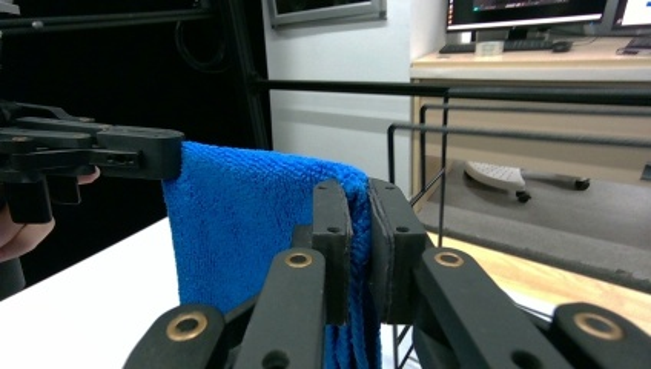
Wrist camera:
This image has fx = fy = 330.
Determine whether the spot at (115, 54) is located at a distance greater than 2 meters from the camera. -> No
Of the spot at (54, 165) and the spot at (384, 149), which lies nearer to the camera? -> The spot at (54, 165)
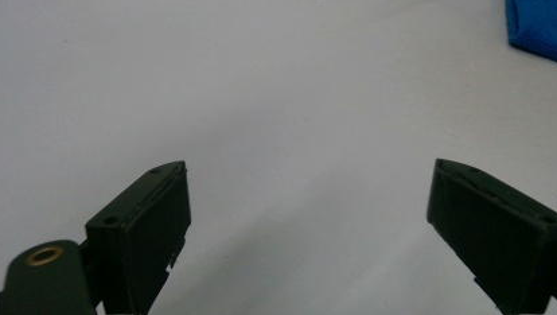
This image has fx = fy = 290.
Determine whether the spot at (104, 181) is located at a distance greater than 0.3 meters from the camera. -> No
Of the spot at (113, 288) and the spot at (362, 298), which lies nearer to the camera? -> The spot at (113, 288)
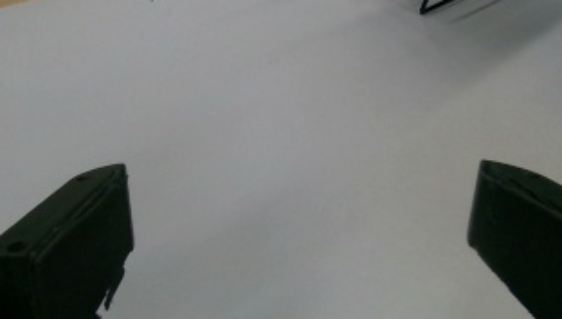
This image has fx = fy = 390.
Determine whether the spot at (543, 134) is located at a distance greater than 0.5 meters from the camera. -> No
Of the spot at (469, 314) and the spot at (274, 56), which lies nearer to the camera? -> The spot at (469, 314)
